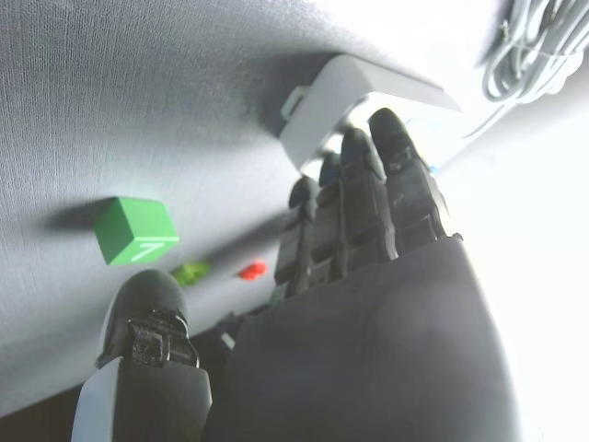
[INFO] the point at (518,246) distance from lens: 20.5 inches.
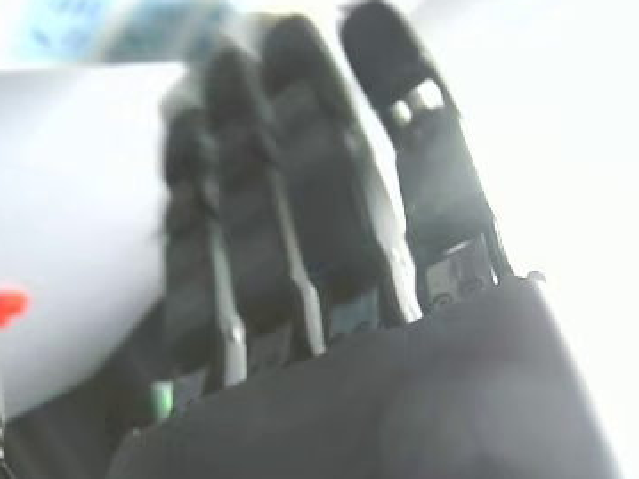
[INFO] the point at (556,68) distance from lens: 20.7 inches.
